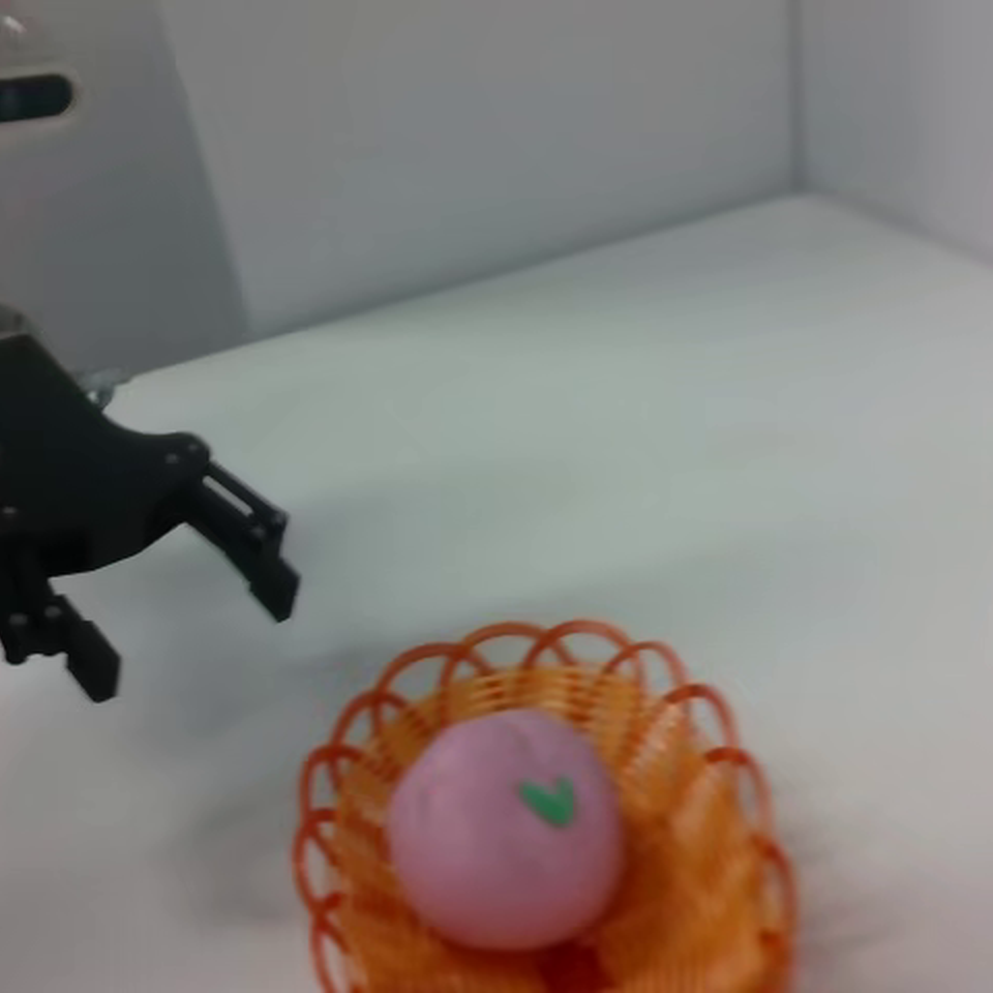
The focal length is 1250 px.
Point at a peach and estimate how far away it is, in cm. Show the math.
Pixel: (503, 834)
Edge pixels: (482, 715), (528, 949)
Apparent span = √((528 - 482)² + (949 - 715)²) = 238 px
True span ≈ 5.9 cm
Distance = focal length · true span / apparent span = 1250 · 5.9 / 238 = 31.0 cm
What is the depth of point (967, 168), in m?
0.691
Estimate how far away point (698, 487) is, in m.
0.550
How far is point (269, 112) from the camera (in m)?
0.775
